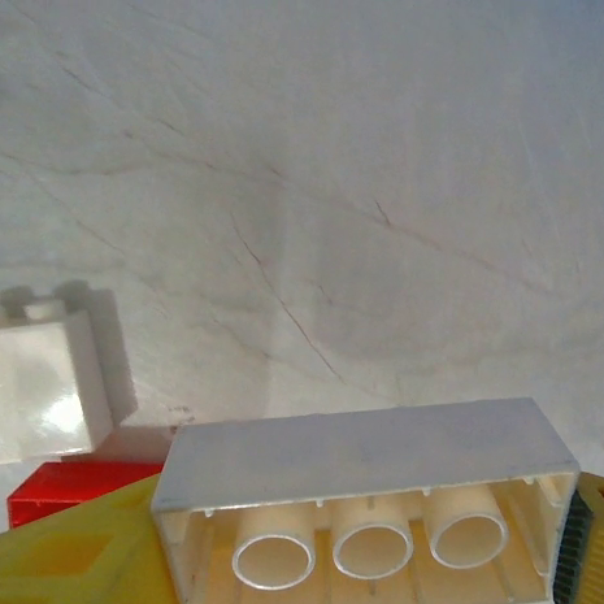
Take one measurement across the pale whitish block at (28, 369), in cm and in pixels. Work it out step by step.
True span: about 3.9 cm
Edge pixels: (22, 320), (41, 457)
Span in pixels = sqrt((41 - 22)^2 + (457 - 320)^2) = 138 px
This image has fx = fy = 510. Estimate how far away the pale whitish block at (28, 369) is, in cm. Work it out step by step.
Depth = focal length * true span / span in pixels = 510 * 3.9 / 138 = 14.4 cm
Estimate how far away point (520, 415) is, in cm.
9.0
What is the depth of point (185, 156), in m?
0.143
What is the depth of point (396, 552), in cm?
8.5
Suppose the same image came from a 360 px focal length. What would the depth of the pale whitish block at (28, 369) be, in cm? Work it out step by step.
Depth = focal length * true span / span in pixels = 360 * 3.9 / 138 = 10.2 cm
